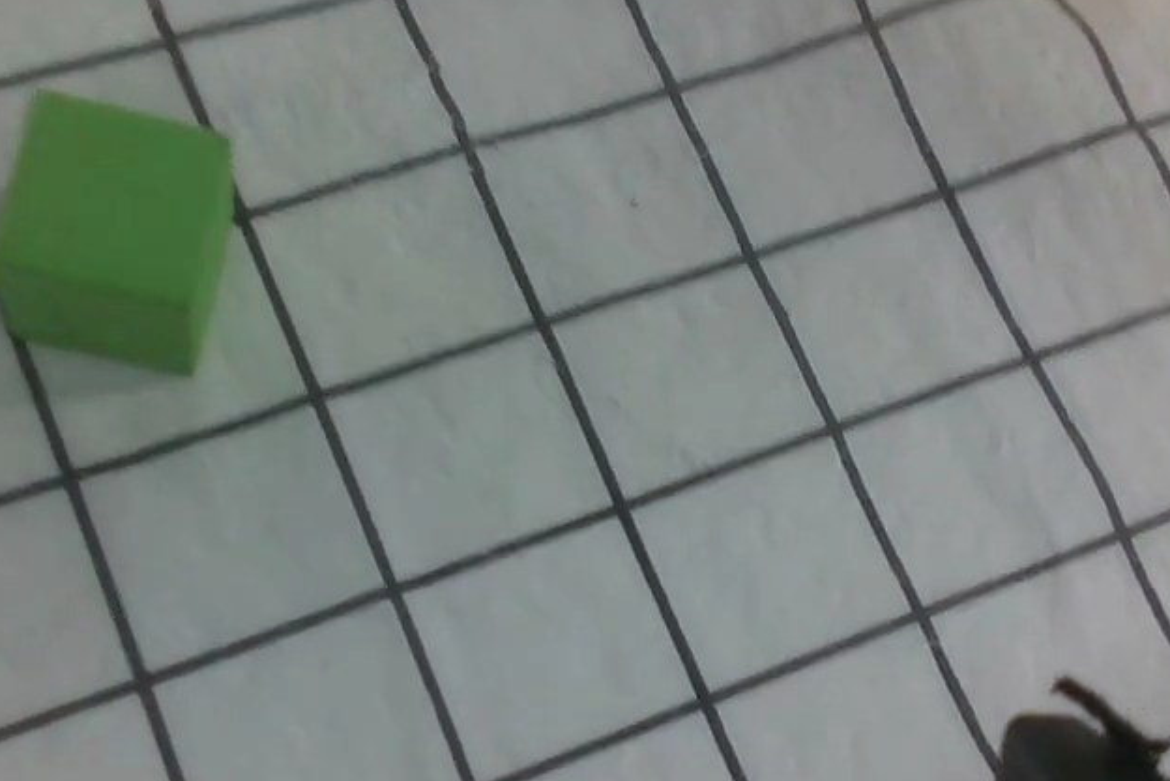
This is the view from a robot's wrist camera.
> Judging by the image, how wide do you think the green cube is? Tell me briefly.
0.04 m wide.
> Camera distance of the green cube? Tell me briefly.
0.29 m from the camera.
